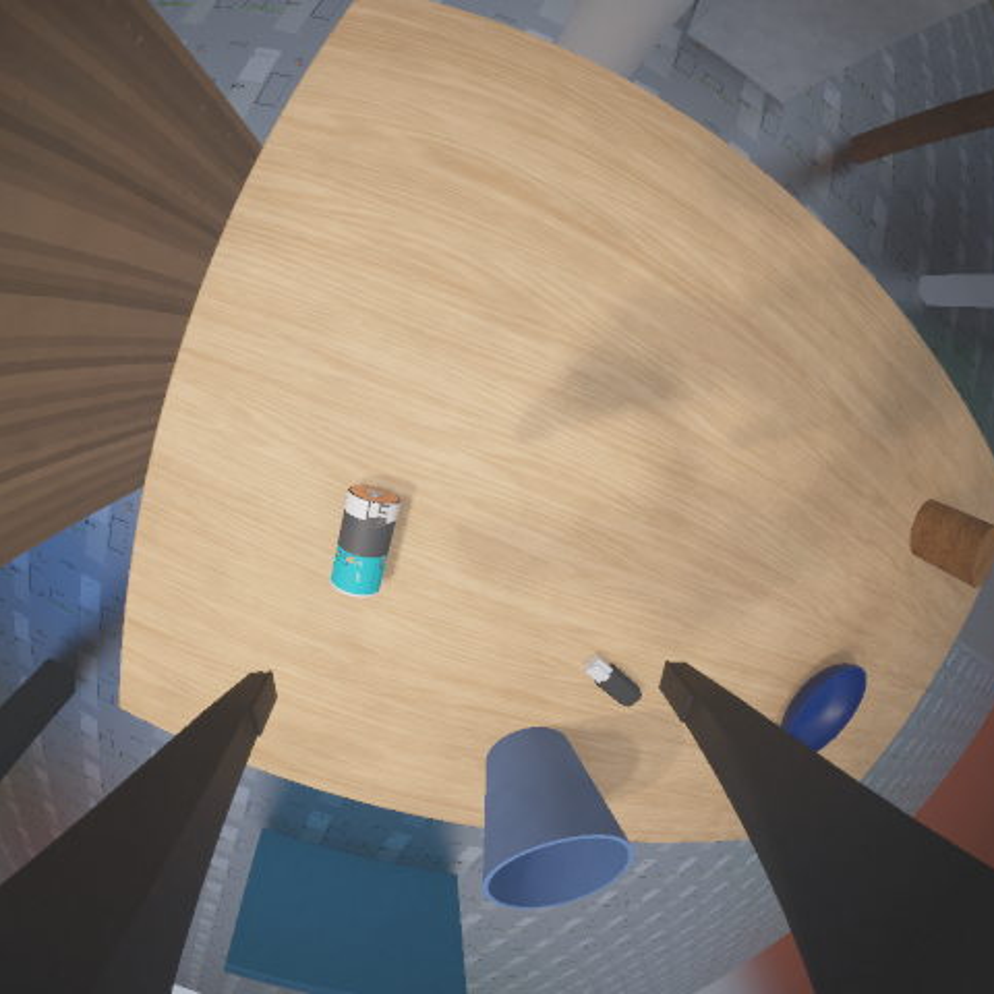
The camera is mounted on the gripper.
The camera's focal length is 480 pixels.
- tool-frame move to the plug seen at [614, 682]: 10.5 centimeters right, 11.2 centimeters down, 14.3 centimeters forward
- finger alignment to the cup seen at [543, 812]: 5.0 centimeters right, 14.8 centimeters down
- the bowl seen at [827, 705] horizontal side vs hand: right
